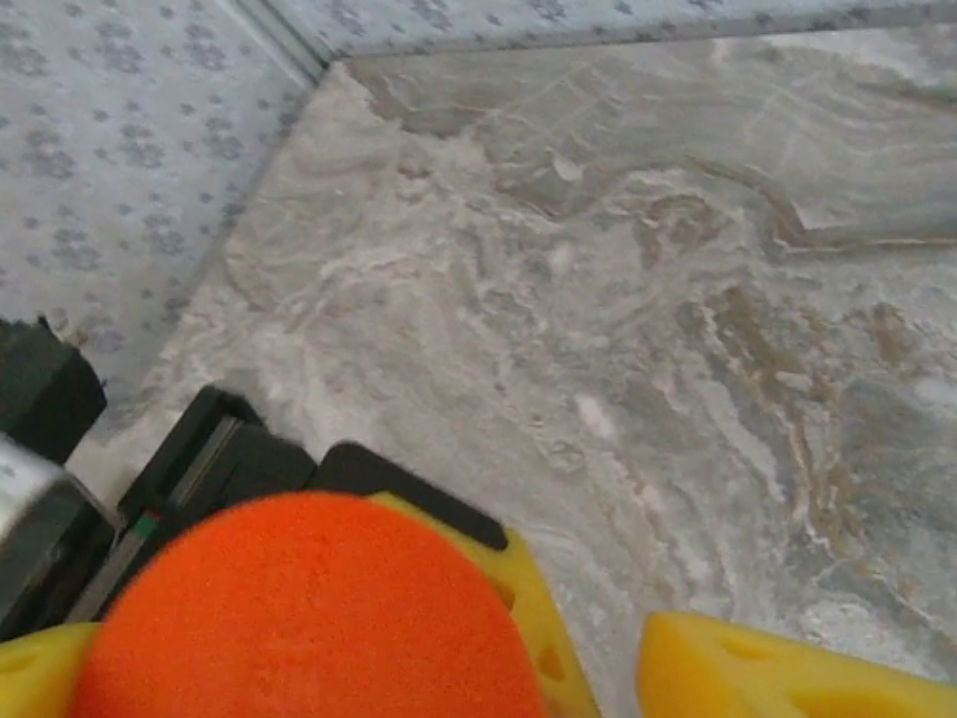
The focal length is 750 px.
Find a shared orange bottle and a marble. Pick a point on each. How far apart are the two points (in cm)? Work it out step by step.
Shared orange bottle: at (311, 669), depth: about 7.0 cm
Marble: at (645, 295), depth: about 41.4 cm
Difference in the image plane: about 17.4 cm
Depth difference = 41.4 - 7.0 = 34.4 cm
Total distance = sqrt(difference in the image plane^2 + depth difference^2) = sqrt(17.4^2 + 34.4^2) = 38.6 cm
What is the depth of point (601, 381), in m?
0.408
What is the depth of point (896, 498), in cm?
30.2
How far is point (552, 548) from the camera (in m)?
0.384
